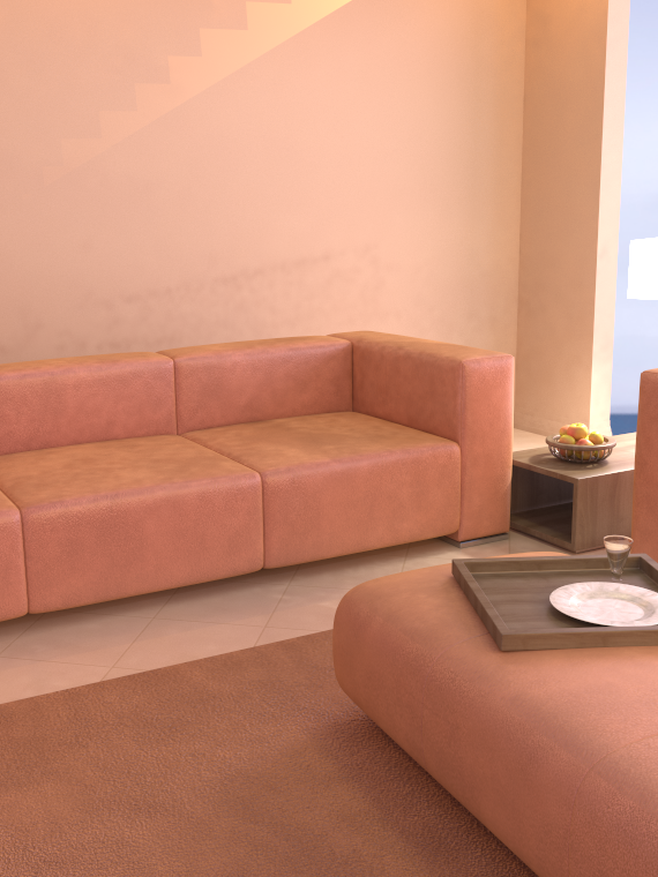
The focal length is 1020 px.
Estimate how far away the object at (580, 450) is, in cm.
361.3
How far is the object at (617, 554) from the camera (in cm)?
223.0
